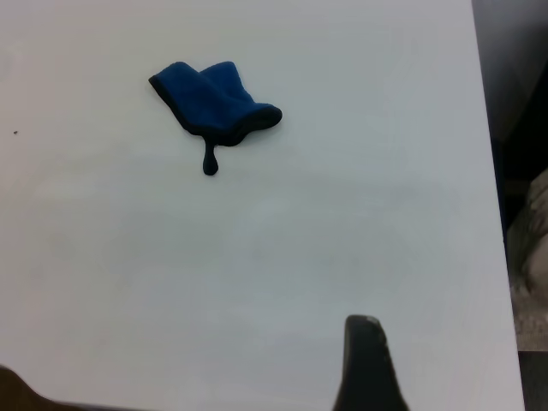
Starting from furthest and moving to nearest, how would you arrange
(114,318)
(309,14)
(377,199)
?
(309,14) → (377,199) → (114,318)

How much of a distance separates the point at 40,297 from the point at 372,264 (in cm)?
30.8

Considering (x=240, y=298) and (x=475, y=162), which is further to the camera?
(x=475, y=162)

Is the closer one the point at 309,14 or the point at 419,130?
the point at 419,130

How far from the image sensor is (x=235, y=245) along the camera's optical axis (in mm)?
504

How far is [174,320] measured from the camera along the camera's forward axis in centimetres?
46.9

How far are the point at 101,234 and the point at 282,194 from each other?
0.183m

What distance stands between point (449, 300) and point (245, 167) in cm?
23.8

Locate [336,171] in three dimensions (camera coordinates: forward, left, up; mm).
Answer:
(545, -70, 40)

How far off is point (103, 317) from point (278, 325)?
0.517ft

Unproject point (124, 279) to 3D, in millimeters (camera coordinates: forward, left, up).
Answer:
(488, 135, -65)

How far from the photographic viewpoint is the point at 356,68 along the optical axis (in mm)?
612

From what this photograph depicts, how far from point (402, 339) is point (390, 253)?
83 millimetres

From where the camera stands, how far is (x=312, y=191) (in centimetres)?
53.3

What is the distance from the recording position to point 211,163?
1.798ft

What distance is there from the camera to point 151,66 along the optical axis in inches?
24.09

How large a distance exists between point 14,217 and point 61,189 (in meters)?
0.051

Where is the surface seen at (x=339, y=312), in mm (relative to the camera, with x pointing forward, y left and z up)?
(473, -64, -94)

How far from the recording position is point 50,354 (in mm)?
455

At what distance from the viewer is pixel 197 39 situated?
63.2 centimetres

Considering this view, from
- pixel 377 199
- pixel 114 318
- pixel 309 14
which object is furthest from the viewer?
pixel 309 14

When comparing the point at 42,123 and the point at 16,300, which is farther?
the point at 42,123

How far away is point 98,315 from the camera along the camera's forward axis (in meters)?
0.471
